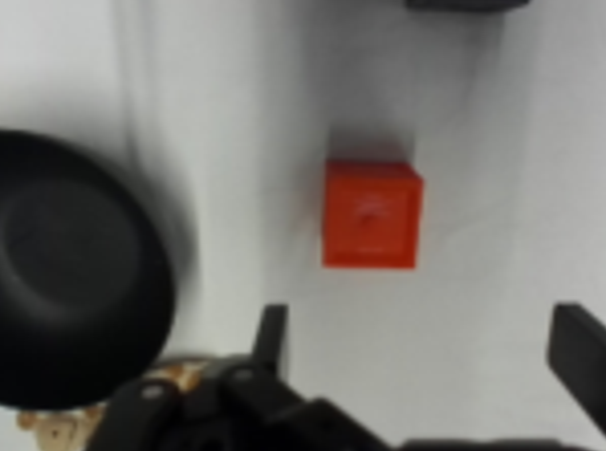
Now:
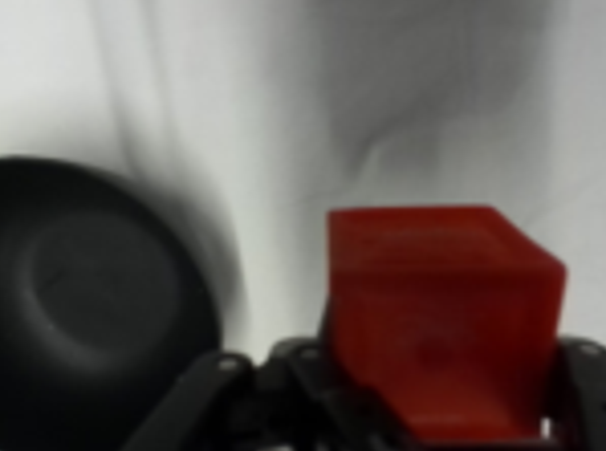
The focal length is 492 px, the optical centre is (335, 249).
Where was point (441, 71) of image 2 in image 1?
[389, 101]
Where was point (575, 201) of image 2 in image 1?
[487, 224]
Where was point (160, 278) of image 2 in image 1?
[125, 247]
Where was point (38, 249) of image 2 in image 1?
[14, 209]
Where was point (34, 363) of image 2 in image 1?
out of view
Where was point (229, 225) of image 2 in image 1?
[192, 208]
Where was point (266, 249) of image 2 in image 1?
[223, 233]
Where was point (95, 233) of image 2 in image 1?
[69, 201]
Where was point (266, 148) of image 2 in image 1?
[232, 146]
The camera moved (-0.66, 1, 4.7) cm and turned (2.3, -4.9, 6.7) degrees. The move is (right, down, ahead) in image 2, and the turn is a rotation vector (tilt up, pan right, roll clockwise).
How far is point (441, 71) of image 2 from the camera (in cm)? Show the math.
Match in image 1: (389, 101)
Lens distortion: small
With the camera's turn undone = (389, 101) rotated by (-2.3, 4.9, -6.7) degrees = (415, 113)
Parallax in y = 113 − 71 = 42 px
Pixels from centre = 113 − 249 = -136 px
Depth = (focal length × move down − pixels from centre × move ahead) / parallax = (492 × 1 − (-136) × 4.7) / 42 = (492 − (-639.2)) / 42 = 1131.2 / 42 = 26.9 cm
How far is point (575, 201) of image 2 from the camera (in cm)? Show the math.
Match in image 1: (487, 224)
Lens distortion: small
With the camera's turn undone = (487, 224) rotated by (-2.3, 4.9, -6.7) degrees = (531, 223)
Parallax in x = 531 − 575 = -44 px
Pixels from centre = 531 − 335 = 196 px
Depth = (focal length × move right − pixels from centre × move ahead) / parallax = (492 × (-0.66) − 196 × 4.7) / (-44) = (-324.72 − 921.2) / (-44) = -1245.92 / (-44) = 28.3 cm
